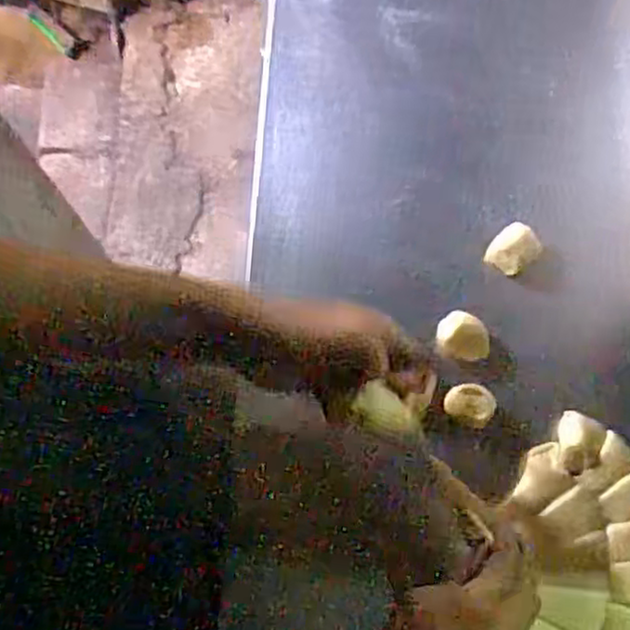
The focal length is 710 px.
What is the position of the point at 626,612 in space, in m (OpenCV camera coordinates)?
(0.224, 0.215, 0.476)

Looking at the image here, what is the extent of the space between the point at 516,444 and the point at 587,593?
11.9 centimetres

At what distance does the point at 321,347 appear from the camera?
0.445 meters

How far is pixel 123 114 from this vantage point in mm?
1782

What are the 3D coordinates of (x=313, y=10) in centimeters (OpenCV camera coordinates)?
(0.1, -27.8, 71.0)

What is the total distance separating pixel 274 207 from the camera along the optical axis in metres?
0.745

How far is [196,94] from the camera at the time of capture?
180.6cm

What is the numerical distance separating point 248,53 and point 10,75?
72.8 cm

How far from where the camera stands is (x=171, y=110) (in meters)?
1.767

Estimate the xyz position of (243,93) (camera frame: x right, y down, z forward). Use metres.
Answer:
(-0.164, -0.512, 1.791)

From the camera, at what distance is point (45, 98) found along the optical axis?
6.205ft

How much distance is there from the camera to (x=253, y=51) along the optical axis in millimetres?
1822

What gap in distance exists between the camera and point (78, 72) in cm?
195.8

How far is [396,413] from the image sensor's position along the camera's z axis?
456 millimetres
